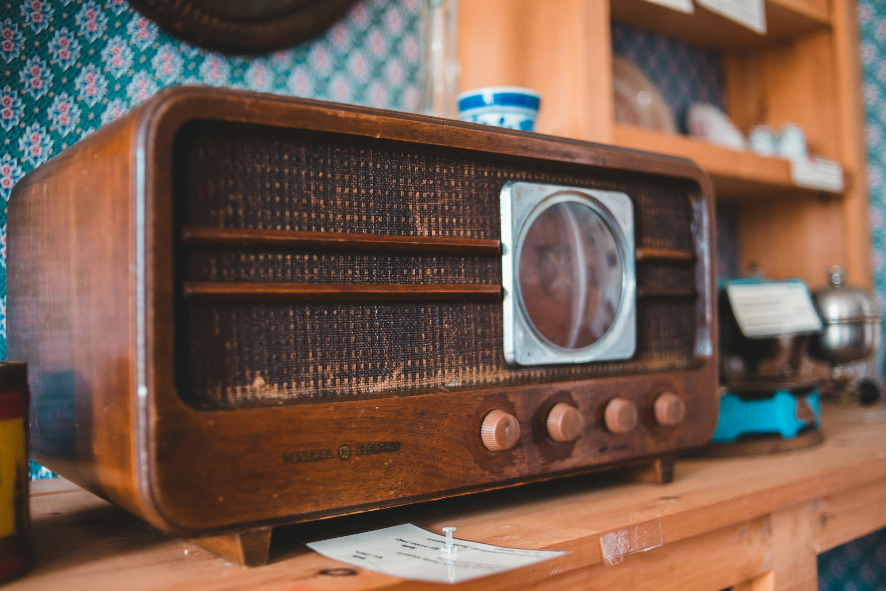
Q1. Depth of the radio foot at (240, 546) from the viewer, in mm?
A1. The radio foot at (240, 546) sits about 544 mm away.

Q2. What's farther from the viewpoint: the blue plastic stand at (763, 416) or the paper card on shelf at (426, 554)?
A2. The blue plastic stand, by depth.

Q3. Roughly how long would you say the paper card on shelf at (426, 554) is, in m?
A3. That's around 0.156 m.

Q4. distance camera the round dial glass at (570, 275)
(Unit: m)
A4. Looks like 0.699 m.

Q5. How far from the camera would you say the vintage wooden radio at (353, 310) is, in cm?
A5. Its depth is about 59.3 cm.

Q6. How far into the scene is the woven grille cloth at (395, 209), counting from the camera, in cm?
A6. 61.5 cm.

